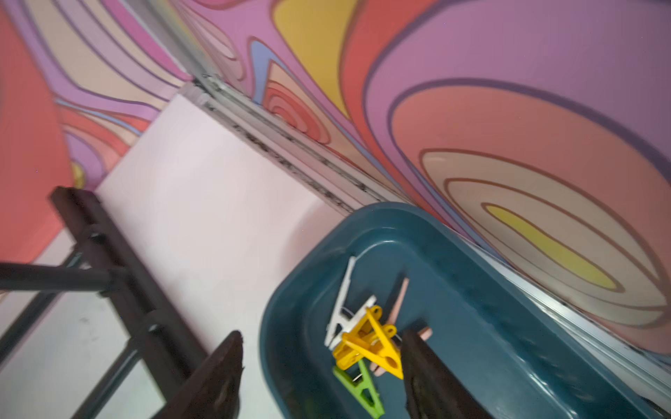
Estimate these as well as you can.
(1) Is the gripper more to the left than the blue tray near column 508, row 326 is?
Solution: yes
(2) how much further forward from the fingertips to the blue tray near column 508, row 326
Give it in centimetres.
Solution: 6.1
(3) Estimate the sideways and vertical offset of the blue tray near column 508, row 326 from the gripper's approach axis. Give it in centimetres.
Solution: 13.4 right / 6.5 down
